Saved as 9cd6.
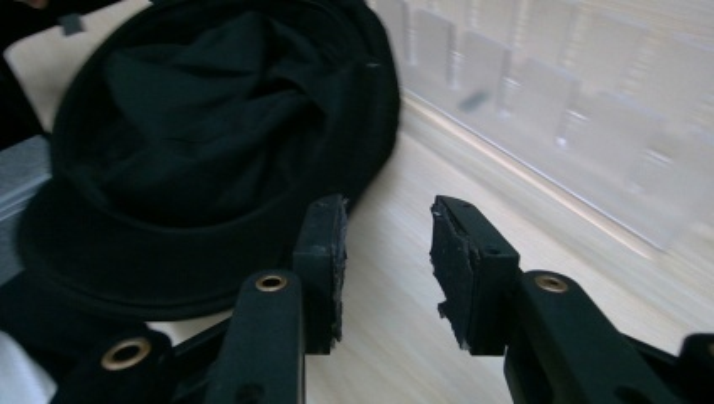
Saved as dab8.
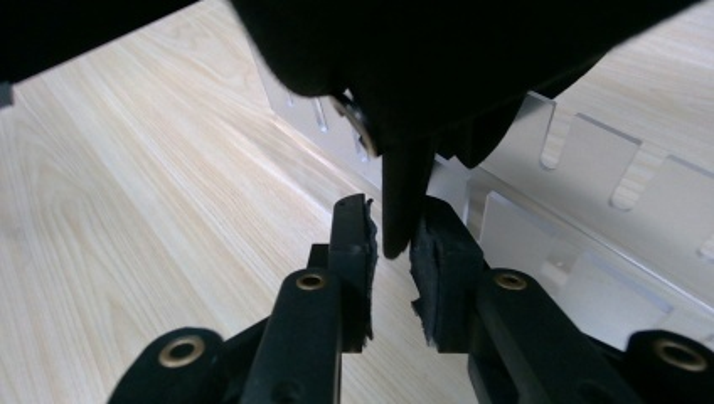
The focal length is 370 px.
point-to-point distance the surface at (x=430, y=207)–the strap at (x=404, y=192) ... 0.02 meters.
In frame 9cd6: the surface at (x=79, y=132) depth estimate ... 0.23 meters.
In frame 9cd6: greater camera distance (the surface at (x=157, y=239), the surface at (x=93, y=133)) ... The surface at (x=93, y=133).
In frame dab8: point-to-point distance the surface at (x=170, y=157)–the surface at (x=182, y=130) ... 0.03 meters.
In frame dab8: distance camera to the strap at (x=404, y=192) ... 0.08 meters.
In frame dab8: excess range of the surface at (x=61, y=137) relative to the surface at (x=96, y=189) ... 0.04 meters.
